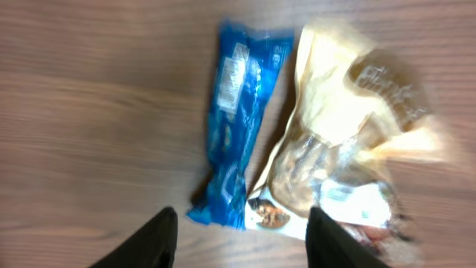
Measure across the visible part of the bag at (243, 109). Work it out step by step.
Physical size ≈ 17.0 cm
Endpoints: (223, 225), (257, 31)
Size in the image = sqrt((257 - 223)^2 + (225 - 31)^2) = 197 px
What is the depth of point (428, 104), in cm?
21.7
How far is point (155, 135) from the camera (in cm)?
22.8
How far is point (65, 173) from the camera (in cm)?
24.2
